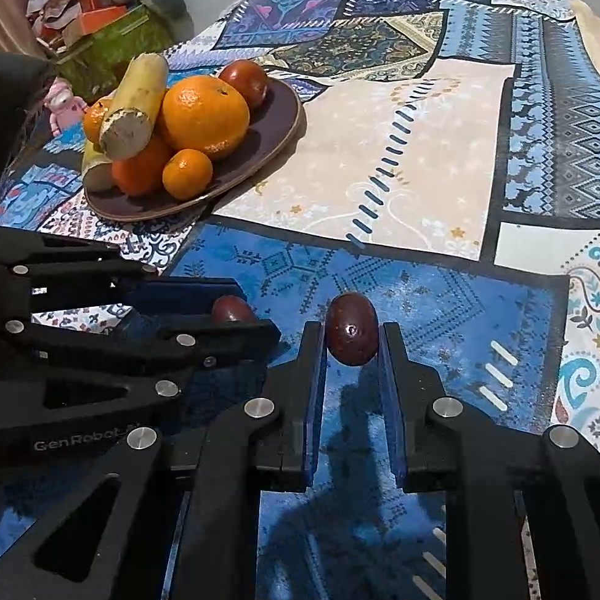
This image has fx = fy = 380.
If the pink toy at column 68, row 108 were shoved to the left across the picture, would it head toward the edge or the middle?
The edge.
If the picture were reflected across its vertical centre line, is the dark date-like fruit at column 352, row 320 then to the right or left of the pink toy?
Left.
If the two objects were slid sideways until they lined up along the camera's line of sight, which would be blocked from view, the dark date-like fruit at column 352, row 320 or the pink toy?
The pink toy.
